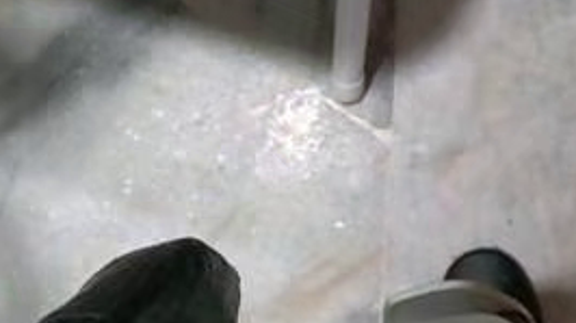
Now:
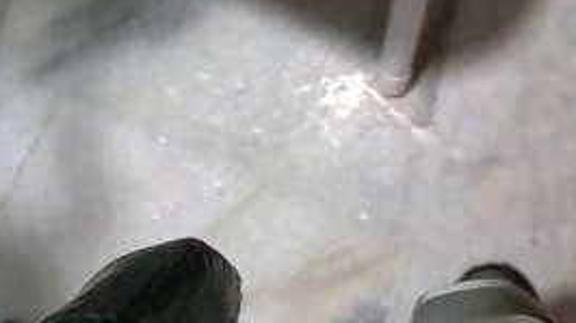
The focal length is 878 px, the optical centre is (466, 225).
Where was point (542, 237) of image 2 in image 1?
[517, 215]
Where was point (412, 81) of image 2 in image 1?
[366, 85]
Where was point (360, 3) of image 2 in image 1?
[303, 18]
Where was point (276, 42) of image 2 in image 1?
[226, 68]
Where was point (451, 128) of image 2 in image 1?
[411, 125]
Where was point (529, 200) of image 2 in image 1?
[498, 182]
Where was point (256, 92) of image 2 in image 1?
[215, 120]
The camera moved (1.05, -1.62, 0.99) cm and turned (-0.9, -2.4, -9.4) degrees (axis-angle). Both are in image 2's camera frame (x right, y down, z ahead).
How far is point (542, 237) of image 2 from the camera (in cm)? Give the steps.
Same point in image 1: (517, 215)
Lens distortion: small
Without the rotation = (517, 215) rotated by (0.9, 2.4, 9.4) degrees = (556, 213)
Disparity in y = 213 - 237 = -24 px
Pixels from centre = 213 - 225 = -12 px
Depth = (focal length × move down - pixels from centre × move ahead) / disparity = (878 × (-1.62) - (-12) × 0.99) / (-24) = (-1422.36 - (-11.88)) / (-24) = -1410.48 / (-24) = 58.8 cm
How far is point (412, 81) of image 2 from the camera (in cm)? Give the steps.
Same point in image 1: (366, 85)
Lens distortion: small
Without the rotation = (366, 85) rotated by (0.9, 2.4, 9.4) degrees = (428, 60)
Disparity in y = 60 - 81 = -21 px
Pixels from centre = 60 - 225 = -165 px
Depth = (focal length × move down - pixels from centre × move ahead) / disparity = (878 × (-1.62) - (-165) × 0.99) / (-21) = (-1422.36 - (-163.35)) / (-21) = -1259.01 / (-21) = 60.0 cm
